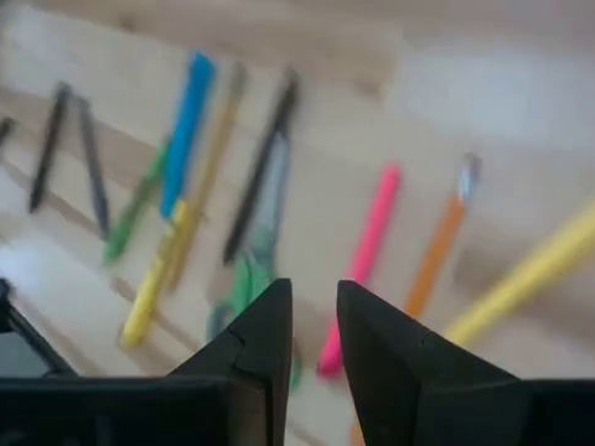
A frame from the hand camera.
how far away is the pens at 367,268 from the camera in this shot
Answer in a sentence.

The camera is 252 millimetres from the pens at 367,268.

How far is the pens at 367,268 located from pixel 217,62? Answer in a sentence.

I get 200 millimetres.

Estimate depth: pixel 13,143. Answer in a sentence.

It's about 453 millimetres away.

